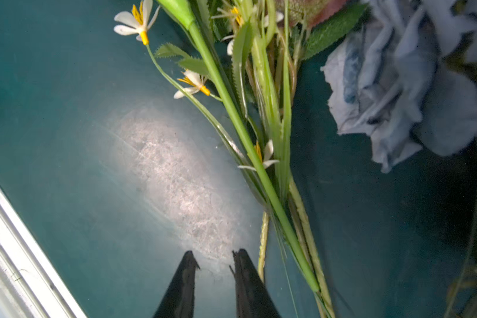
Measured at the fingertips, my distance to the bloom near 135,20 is 6.5 in.
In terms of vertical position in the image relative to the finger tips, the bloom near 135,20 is further up.
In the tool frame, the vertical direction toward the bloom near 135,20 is up.
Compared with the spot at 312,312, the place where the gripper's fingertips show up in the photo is higher.
